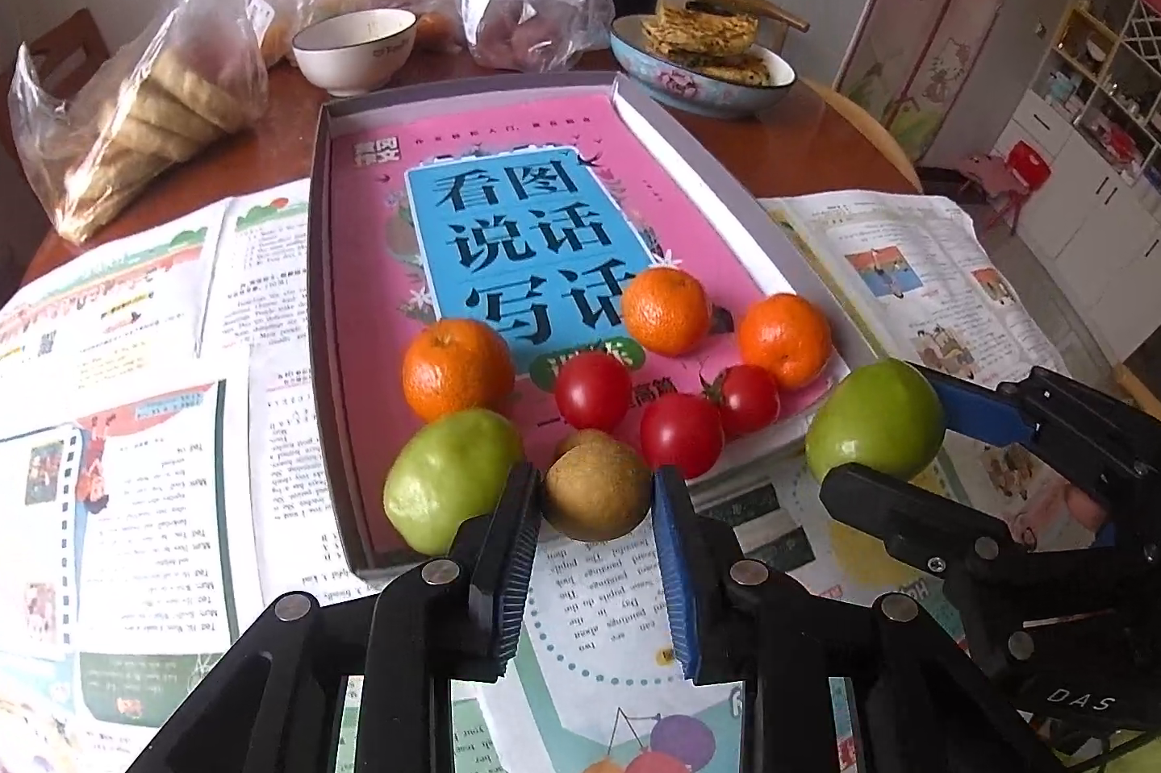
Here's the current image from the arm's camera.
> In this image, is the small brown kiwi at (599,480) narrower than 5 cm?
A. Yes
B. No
A. Yes
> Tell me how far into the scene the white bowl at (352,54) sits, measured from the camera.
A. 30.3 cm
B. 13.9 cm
A. 30.3 cm
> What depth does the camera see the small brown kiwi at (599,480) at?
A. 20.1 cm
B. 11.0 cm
B. 11.0 cm
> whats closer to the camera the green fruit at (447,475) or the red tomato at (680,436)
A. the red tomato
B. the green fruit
B. the green fruit
